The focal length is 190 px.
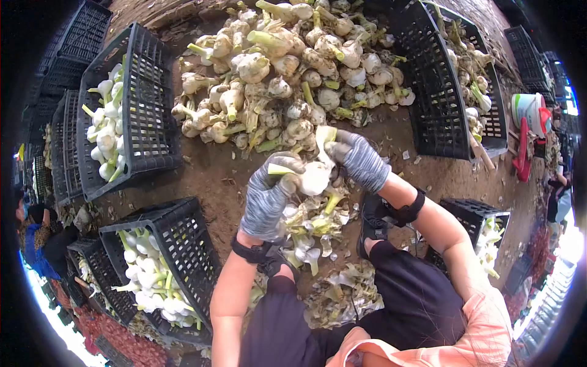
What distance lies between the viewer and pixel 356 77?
1.235 feet

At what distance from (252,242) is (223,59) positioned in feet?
1.524

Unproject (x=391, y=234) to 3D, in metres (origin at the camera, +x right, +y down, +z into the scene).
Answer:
(0.322, 0.168, 0.589)

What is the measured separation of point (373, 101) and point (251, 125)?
318 millimetres

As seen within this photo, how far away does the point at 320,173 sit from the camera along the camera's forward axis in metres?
0.253

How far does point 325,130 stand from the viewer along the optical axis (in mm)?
291

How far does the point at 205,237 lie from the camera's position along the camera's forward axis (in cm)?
52.3

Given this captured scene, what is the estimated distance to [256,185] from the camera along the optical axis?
261 millimetres

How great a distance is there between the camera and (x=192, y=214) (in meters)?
0.482

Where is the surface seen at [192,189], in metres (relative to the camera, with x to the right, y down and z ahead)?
(-0.329, 0.007, 0.511)

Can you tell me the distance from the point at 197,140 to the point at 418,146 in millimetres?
678

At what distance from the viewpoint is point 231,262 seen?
0.287m

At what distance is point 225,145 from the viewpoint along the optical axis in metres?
0.484

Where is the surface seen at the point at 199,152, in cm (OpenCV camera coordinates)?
(-29.5, -9.9, 48.9)

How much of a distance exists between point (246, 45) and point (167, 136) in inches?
13.30

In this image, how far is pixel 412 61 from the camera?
38.9 centimetres
